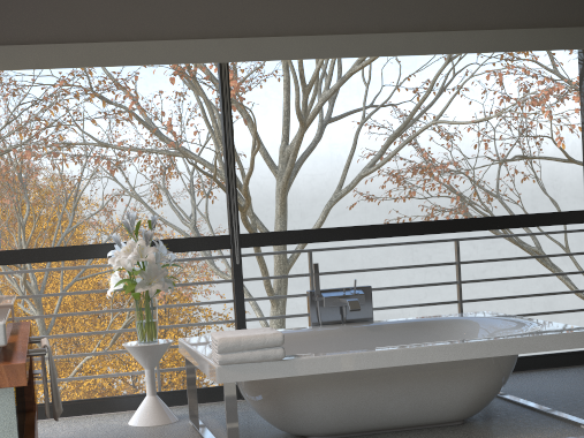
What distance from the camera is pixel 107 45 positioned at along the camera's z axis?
6417mm

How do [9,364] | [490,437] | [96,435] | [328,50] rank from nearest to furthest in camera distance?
[9,364]
[490,437]
[96,435]
[328,50]

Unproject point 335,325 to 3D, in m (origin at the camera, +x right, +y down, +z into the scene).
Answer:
(0.26, 0.64, 6.09)

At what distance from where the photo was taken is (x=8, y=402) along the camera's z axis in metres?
3.61

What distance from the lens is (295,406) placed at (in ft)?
16.7

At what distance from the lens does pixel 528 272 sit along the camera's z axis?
9.01 metres

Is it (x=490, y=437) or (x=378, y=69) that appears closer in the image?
(x=490, y=437)

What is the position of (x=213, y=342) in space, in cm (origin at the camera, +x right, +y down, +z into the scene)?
(-38, 59, 486)

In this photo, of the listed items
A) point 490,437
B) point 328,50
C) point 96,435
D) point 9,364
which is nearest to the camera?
point 9,364

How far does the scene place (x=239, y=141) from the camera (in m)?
8.40

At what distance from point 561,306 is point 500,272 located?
0.71 meters

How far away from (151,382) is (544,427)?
2.26 m

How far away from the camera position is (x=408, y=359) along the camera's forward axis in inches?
192

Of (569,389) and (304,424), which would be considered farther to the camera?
(569,389)

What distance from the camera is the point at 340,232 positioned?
22.3 feet

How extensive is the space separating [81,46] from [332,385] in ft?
9.09

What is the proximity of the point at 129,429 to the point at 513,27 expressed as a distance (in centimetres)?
371

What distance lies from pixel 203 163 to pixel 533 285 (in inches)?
458

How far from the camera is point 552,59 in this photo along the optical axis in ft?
70.3

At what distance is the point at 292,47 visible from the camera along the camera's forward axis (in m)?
6.70

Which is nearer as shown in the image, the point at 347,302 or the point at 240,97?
the point at 347,302

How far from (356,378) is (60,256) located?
228 cm

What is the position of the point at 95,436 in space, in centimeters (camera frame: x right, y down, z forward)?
(-112, 123, 570)
